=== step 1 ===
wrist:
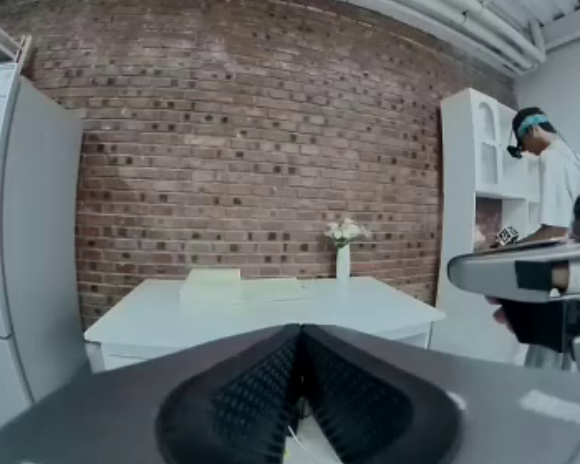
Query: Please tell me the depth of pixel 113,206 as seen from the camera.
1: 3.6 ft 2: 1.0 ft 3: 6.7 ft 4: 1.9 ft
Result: 1
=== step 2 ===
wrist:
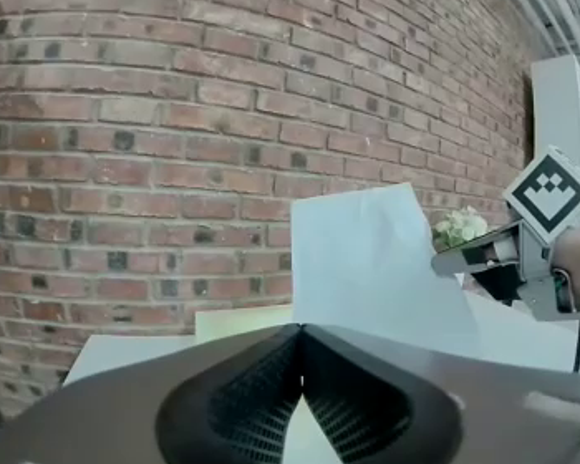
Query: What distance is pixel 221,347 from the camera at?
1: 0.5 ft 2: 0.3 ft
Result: 2
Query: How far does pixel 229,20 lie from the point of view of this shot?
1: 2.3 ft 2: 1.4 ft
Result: 2
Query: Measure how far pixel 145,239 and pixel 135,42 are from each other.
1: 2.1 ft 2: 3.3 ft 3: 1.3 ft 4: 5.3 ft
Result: 3
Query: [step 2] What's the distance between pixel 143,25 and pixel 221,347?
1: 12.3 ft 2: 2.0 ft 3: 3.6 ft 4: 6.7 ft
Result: 2
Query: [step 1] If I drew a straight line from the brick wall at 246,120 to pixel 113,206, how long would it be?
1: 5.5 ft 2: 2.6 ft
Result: 2
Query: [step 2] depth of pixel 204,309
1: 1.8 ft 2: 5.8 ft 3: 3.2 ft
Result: 1
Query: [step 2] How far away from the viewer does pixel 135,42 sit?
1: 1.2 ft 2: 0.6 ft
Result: 1
